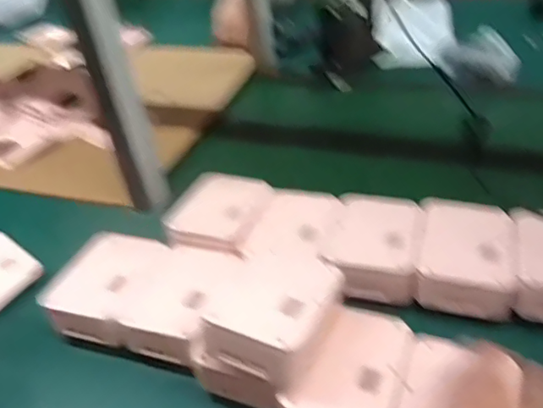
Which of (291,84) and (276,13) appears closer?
(291,84)

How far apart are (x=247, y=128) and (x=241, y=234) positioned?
346 millimetres

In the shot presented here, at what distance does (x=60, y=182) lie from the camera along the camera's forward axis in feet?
2.953

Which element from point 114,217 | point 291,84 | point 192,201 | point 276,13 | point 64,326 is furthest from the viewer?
point 276,13

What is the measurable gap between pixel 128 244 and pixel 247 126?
0.346 metres

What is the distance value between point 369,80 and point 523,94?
0.944 ft

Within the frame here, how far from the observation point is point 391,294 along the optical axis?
1.959 ft

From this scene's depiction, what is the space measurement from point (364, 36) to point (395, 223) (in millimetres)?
516

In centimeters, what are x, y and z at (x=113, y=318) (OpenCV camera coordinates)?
(-16.4, 11.9, 58.9)

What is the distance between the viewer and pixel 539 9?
1.067 m

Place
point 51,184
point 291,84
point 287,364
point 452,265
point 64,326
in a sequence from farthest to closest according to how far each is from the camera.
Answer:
point 291,84 → point 51,184 → point 64,326 → point 452,265 → point 287,364

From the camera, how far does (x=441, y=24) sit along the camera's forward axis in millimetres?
1173

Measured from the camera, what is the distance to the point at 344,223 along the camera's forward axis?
0.649m

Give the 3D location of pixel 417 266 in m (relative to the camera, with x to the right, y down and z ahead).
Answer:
(0.151, 0.064, 0.571)

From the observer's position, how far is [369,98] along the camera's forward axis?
1080mm

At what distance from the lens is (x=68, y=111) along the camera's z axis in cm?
98.9

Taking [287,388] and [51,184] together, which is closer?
[287,388]

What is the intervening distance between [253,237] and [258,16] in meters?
0.566

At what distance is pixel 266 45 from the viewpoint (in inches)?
42.52

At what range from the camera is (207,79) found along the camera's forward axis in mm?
1157

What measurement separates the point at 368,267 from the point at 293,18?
82.3 centimetres

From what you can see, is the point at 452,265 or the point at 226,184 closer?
the point at 452,265

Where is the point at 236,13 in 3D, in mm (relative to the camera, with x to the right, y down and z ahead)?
(-70, -382, 1086)
